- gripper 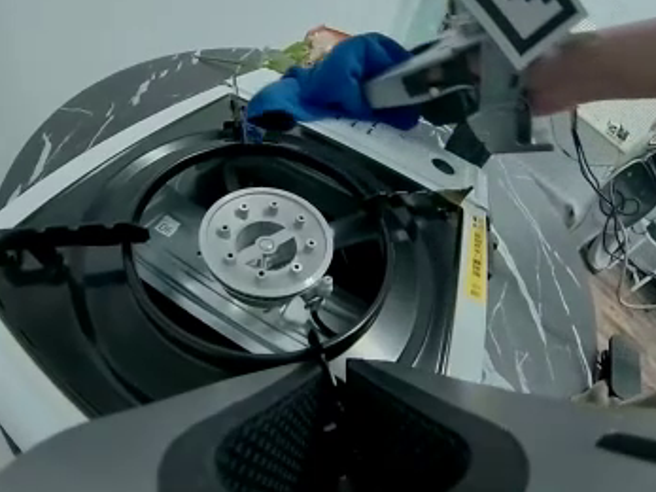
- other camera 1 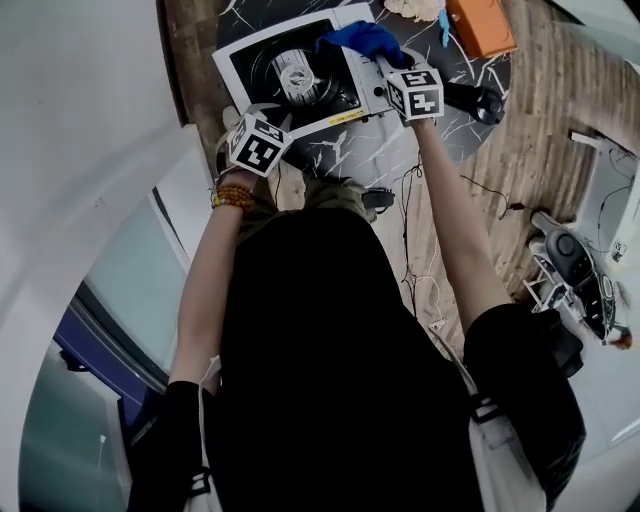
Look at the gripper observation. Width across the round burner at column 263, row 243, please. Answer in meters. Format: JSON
{"answer_m": 0.067}
